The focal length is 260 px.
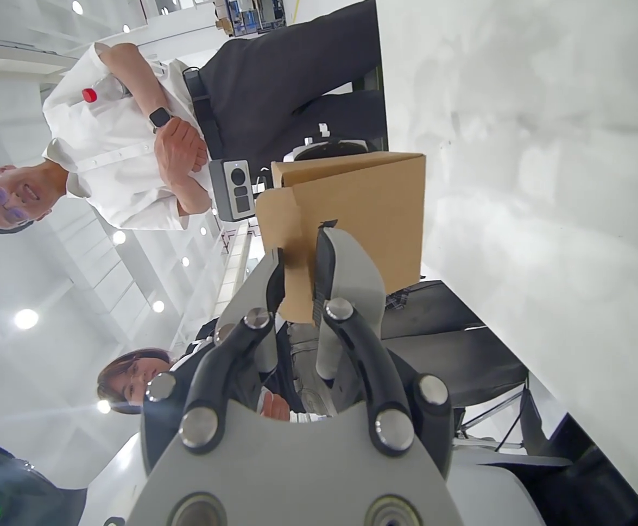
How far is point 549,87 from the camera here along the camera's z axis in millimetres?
205

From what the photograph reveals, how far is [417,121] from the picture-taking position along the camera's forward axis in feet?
1.400

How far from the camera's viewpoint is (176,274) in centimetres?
500.2

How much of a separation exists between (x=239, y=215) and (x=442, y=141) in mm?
321

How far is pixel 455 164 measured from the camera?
36.8cm

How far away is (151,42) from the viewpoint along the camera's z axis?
11.990 feet

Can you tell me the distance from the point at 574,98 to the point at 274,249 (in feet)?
0.889

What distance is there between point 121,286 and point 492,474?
205.06 inches

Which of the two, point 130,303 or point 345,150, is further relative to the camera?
point 130,303

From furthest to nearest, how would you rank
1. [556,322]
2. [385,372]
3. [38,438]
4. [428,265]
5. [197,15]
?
[197,15], [38,438], [428,265], [556,322], [385,372]

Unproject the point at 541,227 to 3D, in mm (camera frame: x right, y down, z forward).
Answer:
(231, -36, 262)

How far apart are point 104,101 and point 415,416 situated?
0.780m

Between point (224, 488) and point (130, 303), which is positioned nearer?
point (224, 488)

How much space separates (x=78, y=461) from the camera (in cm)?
316.5

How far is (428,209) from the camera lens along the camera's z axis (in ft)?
1.591

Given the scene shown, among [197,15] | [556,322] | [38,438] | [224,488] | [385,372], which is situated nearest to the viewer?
[224,488]

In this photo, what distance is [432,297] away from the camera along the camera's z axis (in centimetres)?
83.9

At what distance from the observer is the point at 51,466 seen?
2.923 m

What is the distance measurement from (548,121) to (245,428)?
1.056ft

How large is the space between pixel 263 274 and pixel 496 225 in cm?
33.7

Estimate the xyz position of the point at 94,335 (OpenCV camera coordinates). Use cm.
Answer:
(-347.3, 113.3, 373.9)

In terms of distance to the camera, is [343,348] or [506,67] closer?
[343,348]

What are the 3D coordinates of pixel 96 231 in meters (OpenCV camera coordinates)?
(-3.557, -0.493, 3.820)
